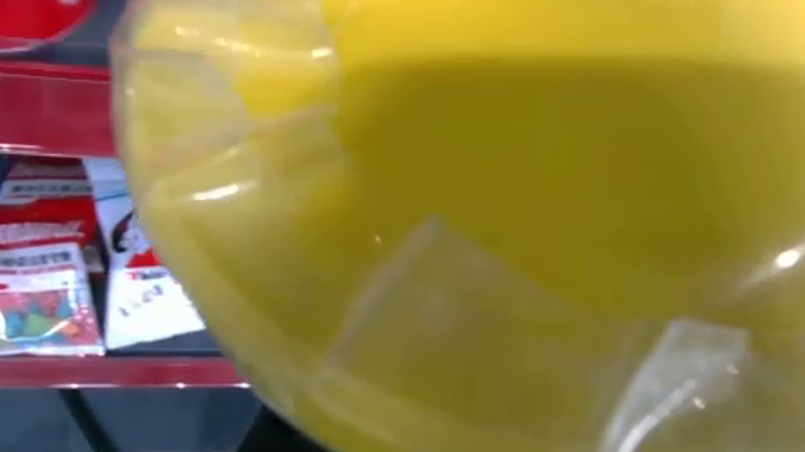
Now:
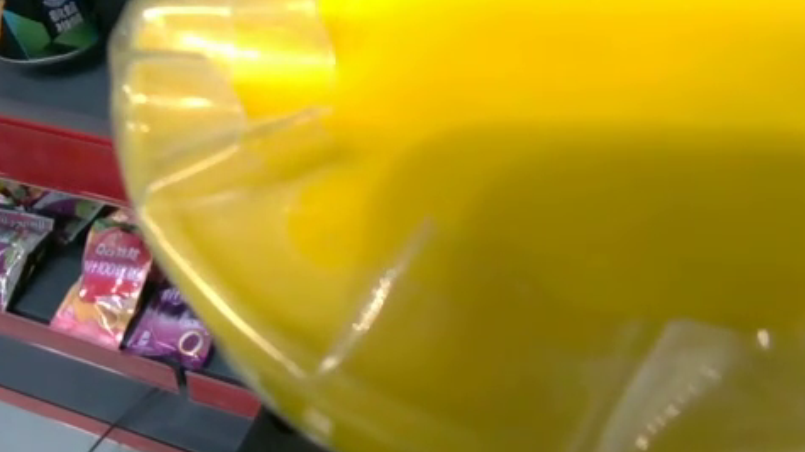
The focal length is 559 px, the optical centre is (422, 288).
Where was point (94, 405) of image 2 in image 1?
out of view
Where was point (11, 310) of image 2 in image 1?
out of view
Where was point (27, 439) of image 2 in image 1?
out of view
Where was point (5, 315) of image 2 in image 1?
out of view
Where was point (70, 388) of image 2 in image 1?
out of view
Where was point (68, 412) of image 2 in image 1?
out of view
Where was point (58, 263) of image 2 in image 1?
out of view
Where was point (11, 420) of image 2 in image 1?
out of view
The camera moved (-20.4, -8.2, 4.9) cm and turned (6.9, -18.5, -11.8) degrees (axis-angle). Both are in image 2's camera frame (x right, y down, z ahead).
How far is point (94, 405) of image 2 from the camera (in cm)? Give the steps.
In image 1: out of view, so can't triangulate
Estimated depth ~ 107.0 cm
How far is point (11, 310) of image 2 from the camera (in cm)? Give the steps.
In image 1: out of view, so can't triangulate
Estimated depth ~ 75.1 cm
